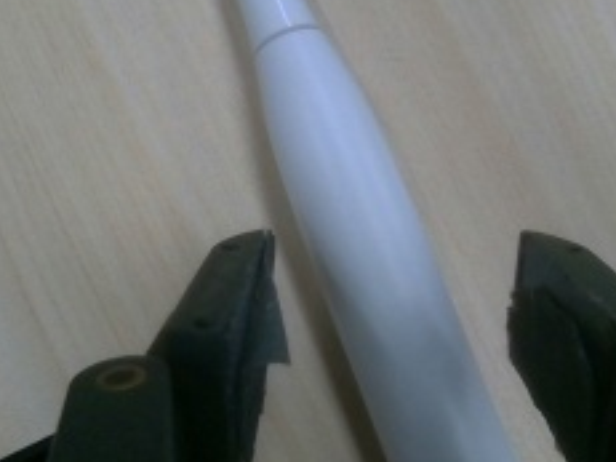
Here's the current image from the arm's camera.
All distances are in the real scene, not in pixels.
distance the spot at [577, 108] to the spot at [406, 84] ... 4.8 centimetres
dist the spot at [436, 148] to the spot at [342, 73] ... 4.1 centimetres
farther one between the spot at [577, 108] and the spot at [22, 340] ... The spot at [577, 108]
